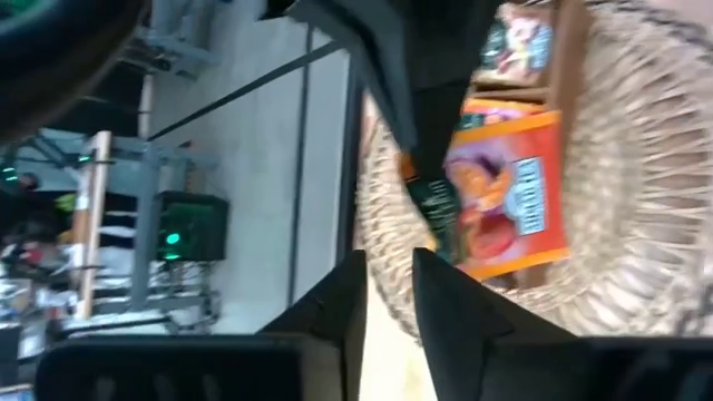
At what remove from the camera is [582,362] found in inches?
1.41

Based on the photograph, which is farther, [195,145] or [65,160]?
[195,145]

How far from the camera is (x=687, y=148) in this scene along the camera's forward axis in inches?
10.01

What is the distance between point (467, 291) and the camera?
3.05 inches

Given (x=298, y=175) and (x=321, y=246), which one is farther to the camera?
(x=298, y=175)

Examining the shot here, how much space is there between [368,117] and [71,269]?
8.623 feet

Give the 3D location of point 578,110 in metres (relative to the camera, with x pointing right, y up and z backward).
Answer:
(0.189, 0.080, -0.308)

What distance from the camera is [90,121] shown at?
360.0 centimetres

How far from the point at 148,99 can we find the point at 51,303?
8.093 feet

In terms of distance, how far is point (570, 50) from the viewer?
287 millimetres

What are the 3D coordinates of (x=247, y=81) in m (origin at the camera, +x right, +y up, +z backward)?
(-0.804, 0.886, -2.619)

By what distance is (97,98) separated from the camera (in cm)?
361.2

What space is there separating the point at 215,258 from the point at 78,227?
0.852 metres

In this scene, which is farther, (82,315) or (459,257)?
(82,315)

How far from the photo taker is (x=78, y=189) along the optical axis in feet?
7.972

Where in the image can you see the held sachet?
(502,183)

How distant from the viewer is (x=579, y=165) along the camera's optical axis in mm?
303

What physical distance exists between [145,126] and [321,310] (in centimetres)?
461.3
